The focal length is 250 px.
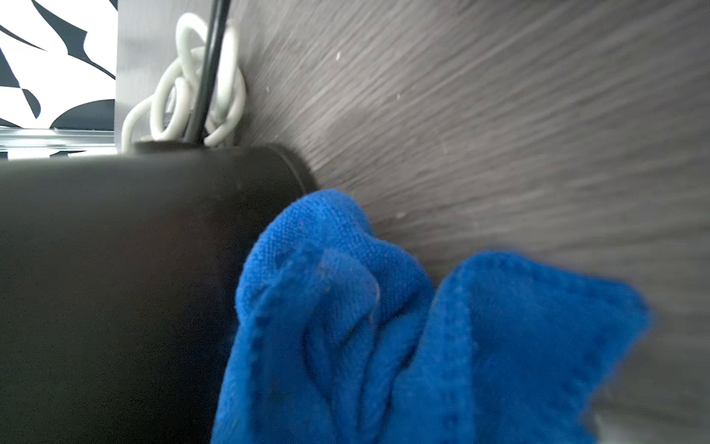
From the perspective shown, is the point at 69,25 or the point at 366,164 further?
the point at 69,25

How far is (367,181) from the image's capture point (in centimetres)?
10.1

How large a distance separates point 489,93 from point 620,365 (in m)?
0.072

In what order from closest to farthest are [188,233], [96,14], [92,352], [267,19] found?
[92,352], [188,233], [267,19], [96,14]

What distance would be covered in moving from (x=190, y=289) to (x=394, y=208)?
74 mm

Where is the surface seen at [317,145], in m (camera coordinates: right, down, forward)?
(-0.011, -0.034, 0.116)

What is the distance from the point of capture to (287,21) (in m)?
0.112

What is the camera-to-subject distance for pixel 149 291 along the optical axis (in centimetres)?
7.2

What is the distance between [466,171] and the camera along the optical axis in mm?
75

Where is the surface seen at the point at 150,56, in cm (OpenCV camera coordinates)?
(-20.8, -17.0, 27.0)

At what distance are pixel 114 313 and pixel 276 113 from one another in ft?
0.341

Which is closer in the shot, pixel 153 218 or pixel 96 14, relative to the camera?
pixel 153 218

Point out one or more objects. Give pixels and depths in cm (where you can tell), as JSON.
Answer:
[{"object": "cloth", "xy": [383, 326]}, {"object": "black wall", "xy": [115, 269], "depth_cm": 6.9}]

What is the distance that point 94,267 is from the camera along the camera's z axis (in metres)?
0.067

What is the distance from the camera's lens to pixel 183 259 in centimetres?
8.0

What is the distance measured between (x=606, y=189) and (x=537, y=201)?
0.041ft

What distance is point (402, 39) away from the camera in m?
0.080

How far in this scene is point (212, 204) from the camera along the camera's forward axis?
9.3 cm
